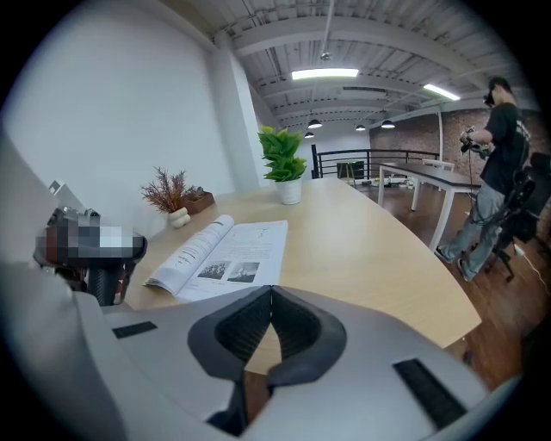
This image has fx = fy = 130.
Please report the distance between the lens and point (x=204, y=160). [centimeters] 98.6 centimeters.
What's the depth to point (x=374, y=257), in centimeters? 19.5 centimeters.
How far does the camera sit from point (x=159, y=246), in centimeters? 41.2 centimeters.
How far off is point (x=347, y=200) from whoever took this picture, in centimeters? 43.6 centimeters.
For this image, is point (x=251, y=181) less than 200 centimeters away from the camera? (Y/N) Y.
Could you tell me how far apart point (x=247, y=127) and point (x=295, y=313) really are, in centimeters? 169.3 centimeters.
